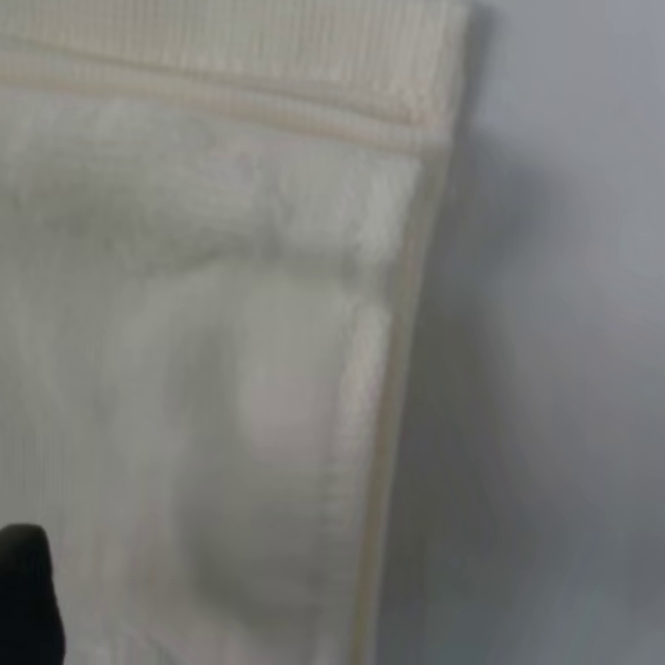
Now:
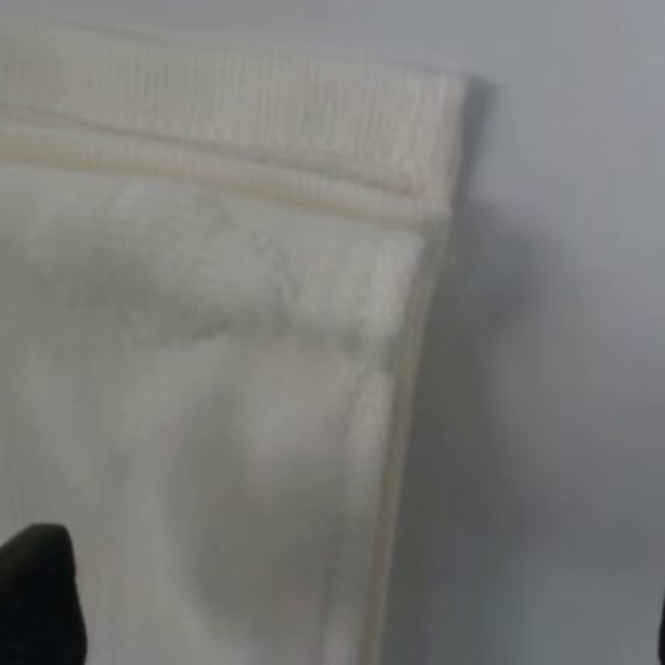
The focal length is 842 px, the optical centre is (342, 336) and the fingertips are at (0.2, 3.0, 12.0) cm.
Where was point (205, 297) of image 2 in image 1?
[192, 221]
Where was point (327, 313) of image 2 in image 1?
[321, 239]
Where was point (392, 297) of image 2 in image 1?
[389, 222]
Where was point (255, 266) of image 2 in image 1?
[245, 190]
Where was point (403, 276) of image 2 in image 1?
[401, 201]
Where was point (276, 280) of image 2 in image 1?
[267, 204]
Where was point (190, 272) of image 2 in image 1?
[175, 195]
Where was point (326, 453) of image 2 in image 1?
[320, 393]
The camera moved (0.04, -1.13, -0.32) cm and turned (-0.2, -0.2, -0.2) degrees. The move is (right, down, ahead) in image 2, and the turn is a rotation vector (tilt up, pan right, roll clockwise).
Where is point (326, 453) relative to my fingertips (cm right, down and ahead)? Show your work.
Same point in image 1: (320, 393)
Lens distortion: small
Corrected for the turn = (320, 393) rotated by (0.2, 0.2, 0.2) degrees = (323, 390)
Disparity in y = 390 - 453 = -63 px
Pixels from centre = 390 - 336 = 54 px
Depth = (focal length × move down - pixels from centre × move ahead) / disparity = (842 × (-1.13) - 54 × (-0.32)) / (-63) = (-951.46 - (-17.28)) / (-63) = -934.18 / (-63) = 14.8 cm
Right of the camera = (x - centre x) × depth / focal length = (326 - 342) × 14.8 / 842 = -0.3 cm
Down from the camera = (y - centre y) × depth / focal length = (453 - 336) × 14.8 / 842 = 2.1 cm
From the fingertips = (right, down, depth) - fingertips = (-0.3, 2.1, 14.8) - (0.2, 3.0, 12.0) = (-0.5, -0.9, 2.8) cm
Is that point where the fingertips would close? no
